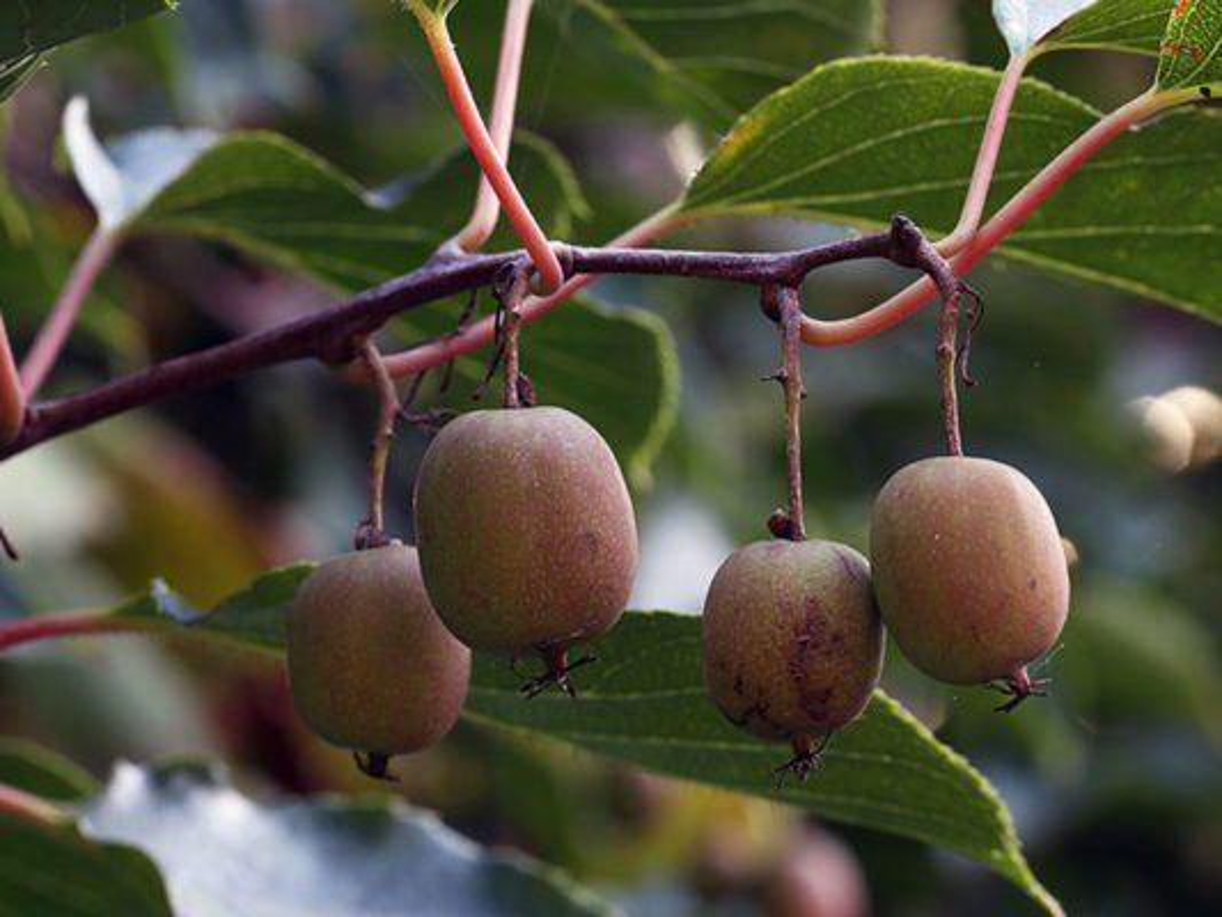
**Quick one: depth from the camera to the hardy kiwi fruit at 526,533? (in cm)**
32.6 centimetres from the camera.

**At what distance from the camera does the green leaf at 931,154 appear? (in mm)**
Roughly 404 millimetres from the viewpoint.

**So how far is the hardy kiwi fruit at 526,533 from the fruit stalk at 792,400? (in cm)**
That's roughly 3.0 centimetres.

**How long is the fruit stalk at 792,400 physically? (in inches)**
1.0 inches, roughly.

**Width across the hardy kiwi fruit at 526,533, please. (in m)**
That'd be about 0.021 metres.

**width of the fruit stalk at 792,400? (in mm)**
Looks like 2 millimetres.

